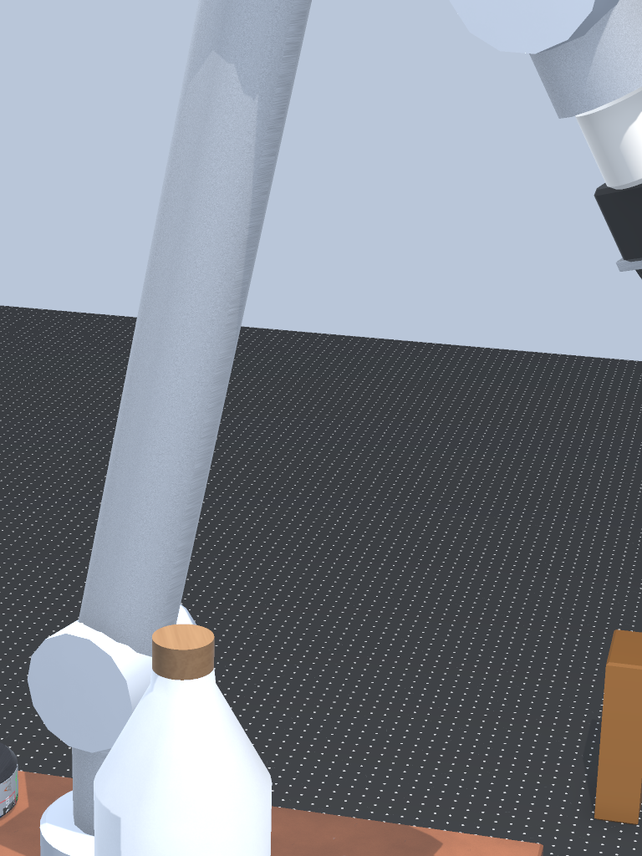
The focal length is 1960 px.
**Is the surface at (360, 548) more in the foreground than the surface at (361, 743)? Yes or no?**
no

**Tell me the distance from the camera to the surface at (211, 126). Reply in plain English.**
1.11 meters or so.

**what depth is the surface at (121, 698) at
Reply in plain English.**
1.24 meters, roughly.

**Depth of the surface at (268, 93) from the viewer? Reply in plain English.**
The camera is 1.11 meters from the surface at (268, 93).

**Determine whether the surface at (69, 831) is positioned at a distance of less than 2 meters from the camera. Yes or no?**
yes

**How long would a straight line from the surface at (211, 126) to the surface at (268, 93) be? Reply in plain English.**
0.04 meters or so.

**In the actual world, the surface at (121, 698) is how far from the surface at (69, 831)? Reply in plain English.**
Straight line: 0.13 meters.

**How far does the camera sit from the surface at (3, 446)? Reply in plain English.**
It's roughly 4.74 meters from the lens.

